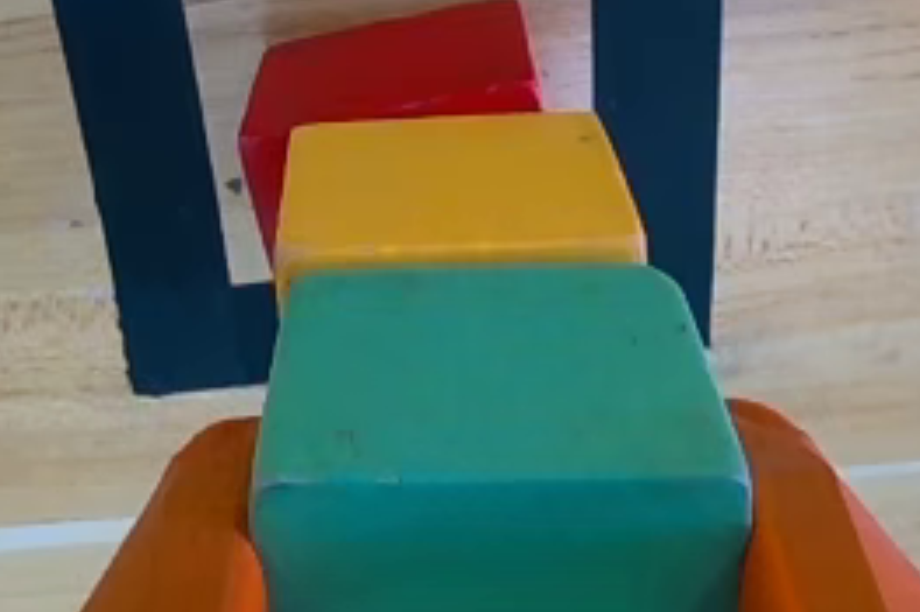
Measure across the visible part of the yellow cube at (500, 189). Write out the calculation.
Actual size ~ 3.8 cm
Edge pixels: (282, 215), (623, 175)
Size in the image = sqrt((623 - 282)**2 + (215 - 175)**2) = 343 px
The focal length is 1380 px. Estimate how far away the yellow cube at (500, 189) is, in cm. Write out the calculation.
Depth = focal length * actual size / size in the image = 1380 * 3.8 / 343 = 15.3 cm
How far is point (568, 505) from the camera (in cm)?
11.2
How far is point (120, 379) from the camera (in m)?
0.244
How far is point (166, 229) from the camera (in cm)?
22.9
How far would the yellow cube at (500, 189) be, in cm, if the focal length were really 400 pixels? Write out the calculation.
Depth = focal length * actual size / size in the image = 400 * 3.8 / 343 = 4.4 cm
